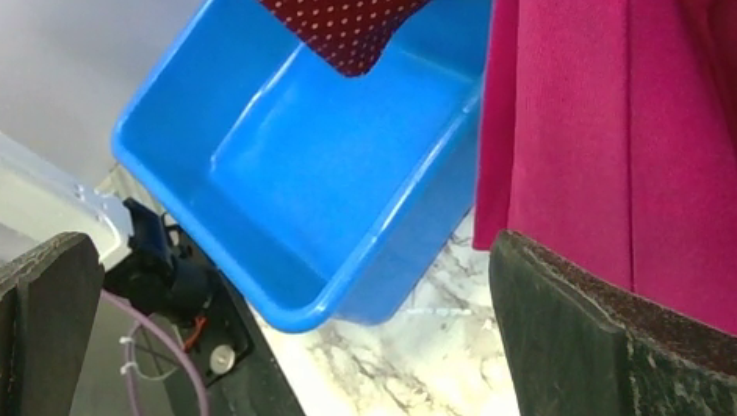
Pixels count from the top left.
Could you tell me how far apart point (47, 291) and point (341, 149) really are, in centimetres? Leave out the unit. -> 60.1
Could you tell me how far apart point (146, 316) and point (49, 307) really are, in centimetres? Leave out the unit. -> 62.0
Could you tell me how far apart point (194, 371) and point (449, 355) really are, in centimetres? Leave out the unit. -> 27.0
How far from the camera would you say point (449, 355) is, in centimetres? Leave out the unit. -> 56.7
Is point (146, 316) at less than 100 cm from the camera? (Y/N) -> Y
